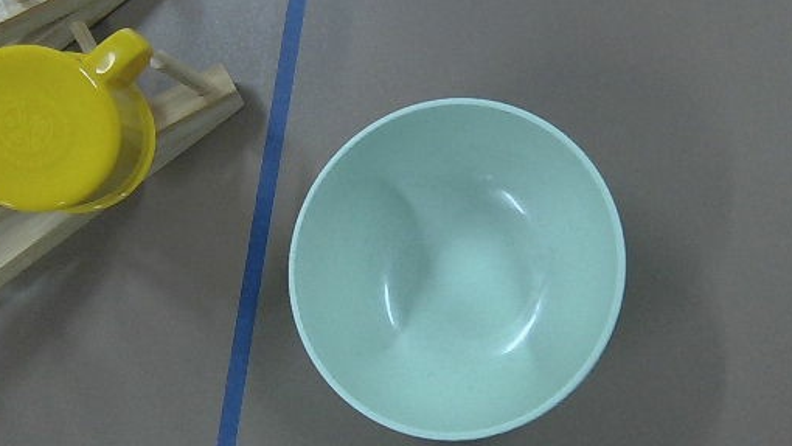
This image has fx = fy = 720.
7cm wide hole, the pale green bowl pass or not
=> No
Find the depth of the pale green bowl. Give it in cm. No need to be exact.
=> About 34cm from the camera.
